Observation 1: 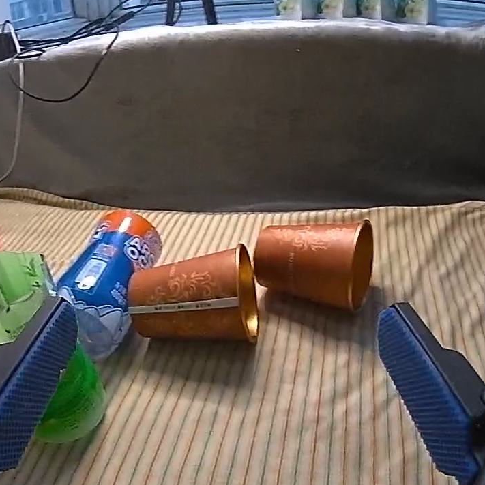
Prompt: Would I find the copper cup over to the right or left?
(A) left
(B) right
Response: B

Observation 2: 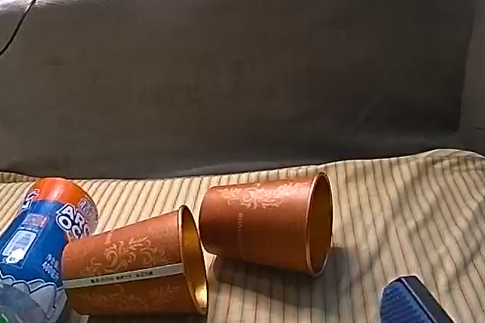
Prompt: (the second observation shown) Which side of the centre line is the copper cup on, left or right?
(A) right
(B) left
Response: B

